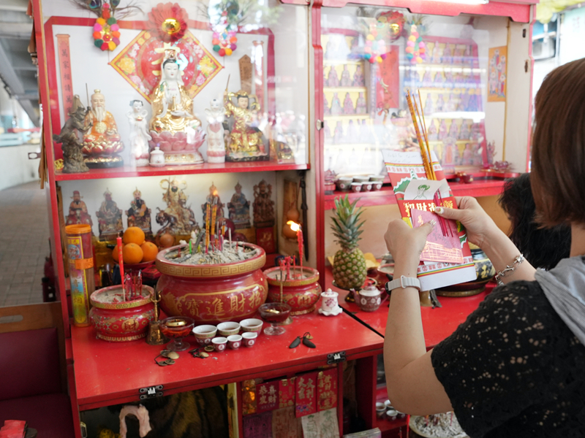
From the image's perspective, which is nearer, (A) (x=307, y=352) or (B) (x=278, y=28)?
(A) (x=307, y=352)

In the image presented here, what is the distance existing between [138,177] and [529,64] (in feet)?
7.28

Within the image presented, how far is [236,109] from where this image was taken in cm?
276

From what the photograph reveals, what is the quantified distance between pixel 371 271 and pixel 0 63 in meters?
11.2

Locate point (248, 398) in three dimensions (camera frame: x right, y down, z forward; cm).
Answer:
(-18, 75, 219)

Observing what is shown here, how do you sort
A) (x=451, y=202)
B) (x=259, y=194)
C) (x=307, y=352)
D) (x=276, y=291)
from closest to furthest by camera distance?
(x=451, y=202) < (x=307, y=352) < (x=276, y=291) < (x=259, y=194)

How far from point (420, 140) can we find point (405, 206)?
0.74 feet

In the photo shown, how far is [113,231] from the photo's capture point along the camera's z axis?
8.92 ft

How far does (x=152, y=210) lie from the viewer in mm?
2791

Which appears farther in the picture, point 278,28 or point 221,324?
point 278,28

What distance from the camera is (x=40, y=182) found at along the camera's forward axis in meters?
2.60

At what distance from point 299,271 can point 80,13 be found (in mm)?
1549

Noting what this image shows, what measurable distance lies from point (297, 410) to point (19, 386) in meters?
1.29

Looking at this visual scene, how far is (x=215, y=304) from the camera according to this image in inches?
86.4

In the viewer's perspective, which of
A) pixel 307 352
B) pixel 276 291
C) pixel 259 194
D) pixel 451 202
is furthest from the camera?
pixel 259 194

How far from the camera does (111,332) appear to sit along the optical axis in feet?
7.02

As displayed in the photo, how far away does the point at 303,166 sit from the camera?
2558mm

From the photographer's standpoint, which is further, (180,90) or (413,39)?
(413,39)

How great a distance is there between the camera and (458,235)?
4.60ft

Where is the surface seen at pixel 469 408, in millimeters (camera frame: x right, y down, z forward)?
(280, 300, 821)

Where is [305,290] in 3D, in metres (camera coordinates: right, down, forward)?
(0.06, 0.33, 2.43)

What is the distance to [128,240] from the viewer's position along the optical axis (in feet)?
8.78

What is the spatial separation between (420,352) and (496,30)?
2.70 m
